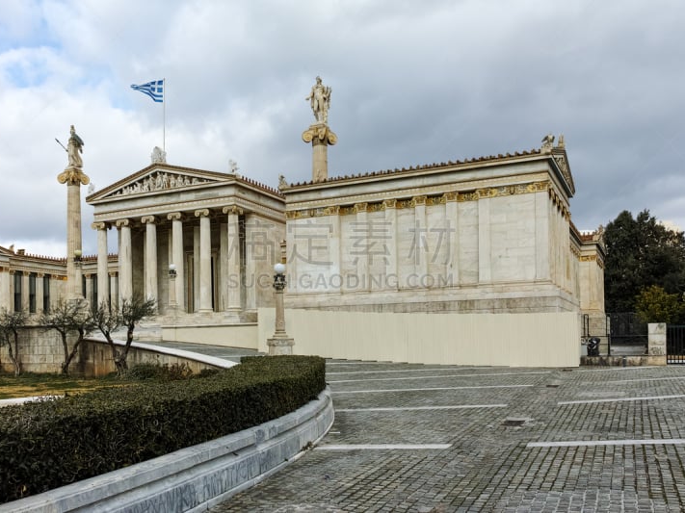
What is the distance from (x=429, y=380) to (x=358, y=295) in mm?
15411

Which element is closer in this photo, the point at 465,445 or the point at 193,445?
the point at 193,445

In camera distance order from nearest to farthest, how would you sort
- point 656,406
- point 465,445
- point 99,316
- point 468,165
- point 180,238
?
point 465,445, point 656,406, point 99,316, point 468,165, point 180,238

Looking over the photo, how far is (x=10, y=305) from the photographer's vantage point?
62.5m

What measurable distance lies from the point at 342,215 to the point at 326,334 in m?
8.99

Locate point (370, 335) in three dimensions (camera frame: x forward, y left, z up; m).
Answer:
(30.71, -1.32, -3.74)

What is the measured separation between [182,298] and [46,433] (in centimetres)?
3971

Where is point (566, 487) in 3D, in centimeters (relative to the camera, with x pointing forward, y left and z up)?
(808, -278, -288)

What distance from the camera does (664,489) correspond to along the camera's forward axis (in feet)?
25.7

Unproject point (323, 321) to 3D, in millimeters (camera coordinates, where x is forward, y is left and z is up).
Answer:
(31965, 951, -3231)

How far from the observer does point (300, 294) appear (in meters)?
38.5

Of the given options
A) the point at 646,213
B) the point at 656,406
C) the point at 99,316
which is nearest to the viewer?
the point at 656,406

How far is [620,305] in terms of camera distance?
71.1 metres

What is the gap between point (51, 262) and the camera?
228ft

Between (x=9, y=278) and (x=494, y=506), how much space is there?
66019 mm

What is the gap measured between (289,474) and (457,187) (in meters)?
27.5

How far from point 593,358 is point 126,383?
1830cm

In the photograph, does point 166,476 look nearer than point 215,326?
Yes

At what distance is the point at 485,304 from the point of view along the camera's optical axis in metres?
33.7

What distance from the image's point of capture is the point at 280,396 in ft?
35.0

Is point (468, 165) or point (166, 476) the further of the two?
point (468, 165)

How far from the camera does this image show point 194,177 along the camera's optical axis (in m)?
44.5

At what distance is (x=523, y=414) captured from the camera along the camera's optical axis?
46.4 feet
